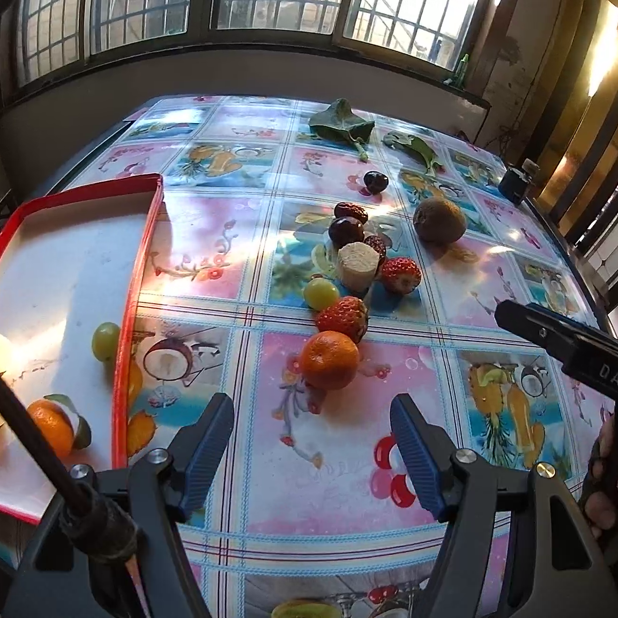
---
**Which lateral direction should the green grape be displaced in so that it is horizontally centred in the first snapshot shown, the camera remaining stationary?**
right

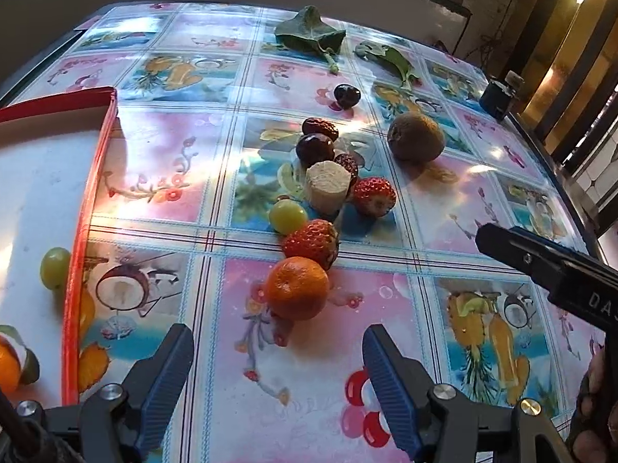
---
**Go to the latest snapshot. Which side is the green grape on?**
left

